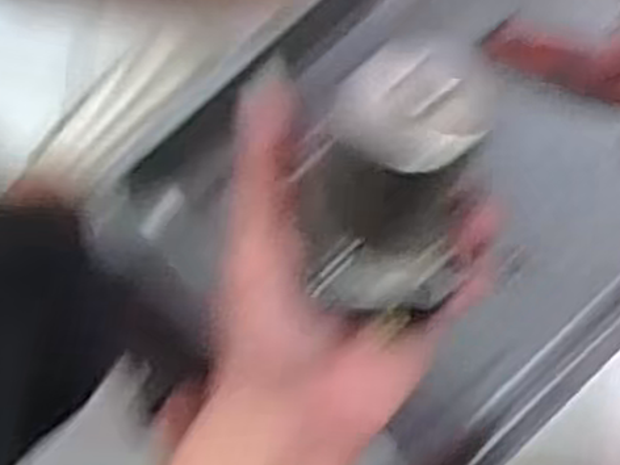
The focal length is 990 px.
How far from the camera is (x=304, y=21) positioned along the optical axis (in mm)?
615

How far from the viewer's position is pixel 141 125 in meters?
0.843

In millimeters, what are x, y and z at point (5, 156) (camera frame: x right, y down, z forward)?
(-253, -69, 940)

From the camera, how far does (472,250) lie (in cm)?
36.9

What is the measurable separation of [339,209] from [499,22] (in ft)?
0.957

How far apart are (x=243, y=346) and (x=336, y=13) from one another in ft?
0.971

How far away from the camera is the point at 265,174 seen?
0.373 metres

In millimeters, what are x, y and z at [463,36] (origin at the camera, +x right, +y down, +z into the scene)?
(95, -123, 613)

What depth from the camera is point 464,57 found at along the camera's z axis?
614 millimetres

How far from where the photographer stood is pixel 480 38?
0.610 m

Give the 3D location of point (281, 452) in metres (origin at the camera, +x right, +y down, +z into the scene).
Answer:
(-0.008, 0.079, 0.384)

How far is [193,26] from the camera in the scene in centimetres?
87.0

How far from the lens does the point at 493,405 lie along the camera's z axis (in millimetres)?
611

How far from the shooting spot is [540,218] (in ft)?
2.040

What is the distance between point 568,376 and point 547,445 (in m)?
0.285
